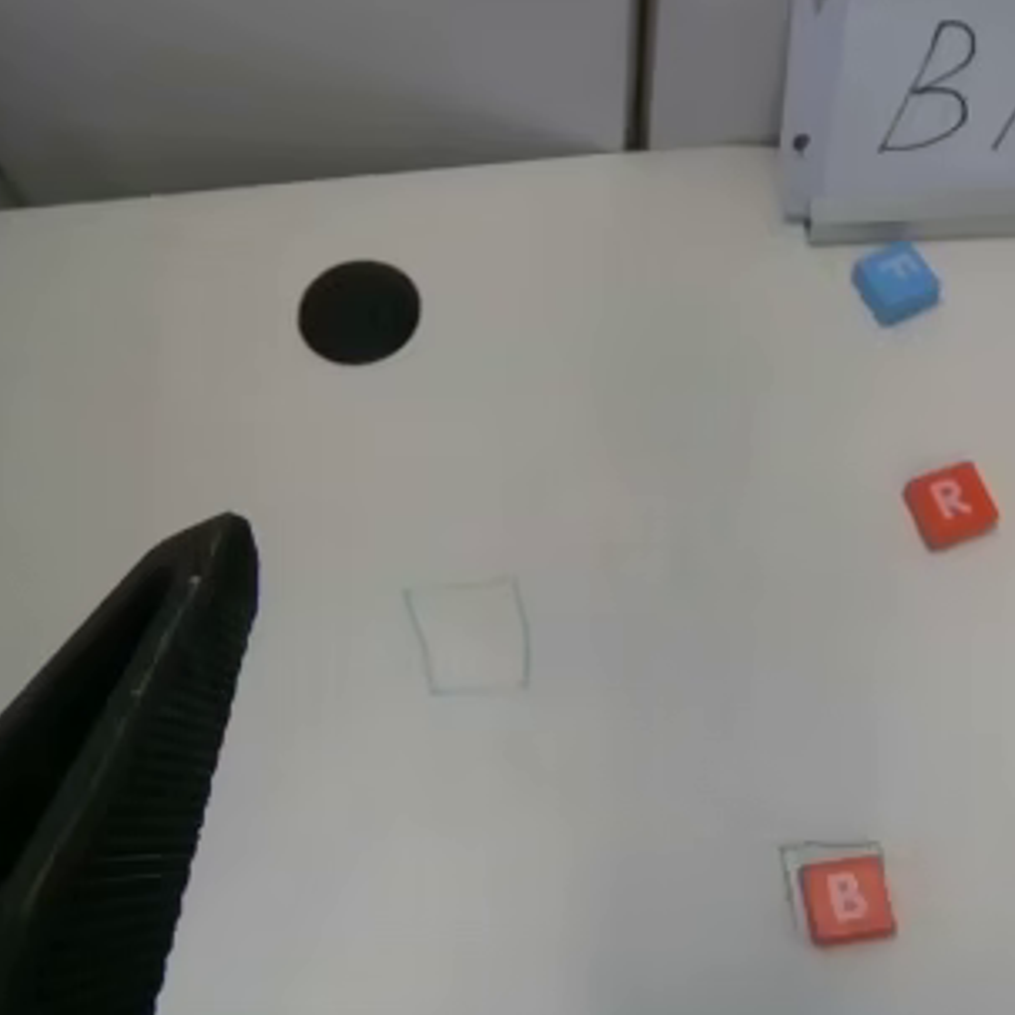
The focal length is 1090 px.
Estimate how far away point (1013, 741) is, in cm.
44.2
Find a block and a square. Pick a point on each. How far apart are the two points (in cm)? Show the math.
Block: pixel (892, 276), depth ≈ 50.1 cm
Square: pixel (467, 614), depth ≈ 46.3 cm
Gap in the image plane ≈ 24.9 cm
Depth gap = 50.1 − 46.3 = 3.8 cm
Total distance = √(gap in the image plane² + depth gap²) = √(24.9² + 3.8²) = 25.2 cm
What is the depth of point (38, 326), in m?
0.52
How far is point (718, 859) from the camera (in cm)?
42.8
